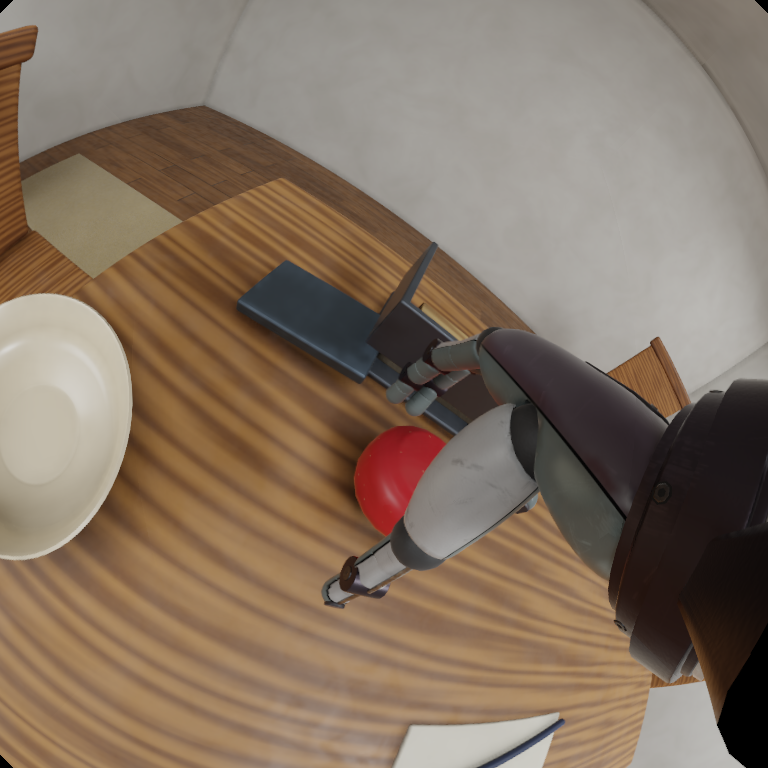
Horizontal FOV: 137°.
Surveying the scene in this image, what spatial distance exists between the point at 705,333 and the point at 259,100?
4299 mm

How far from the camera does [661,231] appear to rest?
1540mm

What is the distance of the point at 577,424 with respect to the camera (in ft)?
0.204

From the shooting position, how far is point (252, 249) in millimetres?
323

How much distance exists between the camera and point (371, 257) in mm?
436

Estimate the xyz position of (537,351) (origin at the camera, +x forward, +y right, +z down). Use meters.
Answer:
(0.091, 0.047, -0.010)

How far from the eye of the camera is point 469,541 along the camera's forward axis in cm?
8.8

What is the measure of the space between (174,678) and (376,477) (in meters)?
0.208

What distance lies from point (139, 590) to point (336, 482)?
0.176 meters

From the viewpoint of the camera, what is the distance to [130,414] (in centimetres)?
14.5

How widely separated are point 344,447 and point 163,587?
0.185 metres

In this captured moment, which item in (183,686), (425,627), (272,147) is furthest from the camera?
(272,147)

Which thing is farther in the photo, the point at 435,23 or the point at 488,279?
the point at 488,279

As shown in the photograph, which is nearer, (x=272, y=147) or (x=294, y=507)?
(x=294, y=507)

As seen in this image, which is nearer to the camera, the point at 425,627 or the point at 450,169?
the point at 425,627

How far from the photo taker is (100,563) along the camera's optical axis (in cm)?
12.6

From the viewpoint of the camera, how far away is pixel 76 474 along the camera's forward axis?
0.441ft

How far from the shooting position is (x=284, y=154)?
1905mm

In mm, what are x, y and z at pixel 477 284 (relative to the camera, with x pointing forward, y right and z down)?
(2361, 731, -778)

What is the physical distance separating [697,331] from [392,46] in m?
3.310

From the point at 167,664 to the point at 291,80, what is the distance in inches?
115.09

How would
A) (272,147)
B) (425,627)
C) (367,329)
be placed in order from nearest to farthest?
(425,627) → (367,329) → (272,147)

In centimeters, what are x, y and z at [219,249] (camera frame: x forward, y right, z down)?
(29.7, -17.9, -14.6)
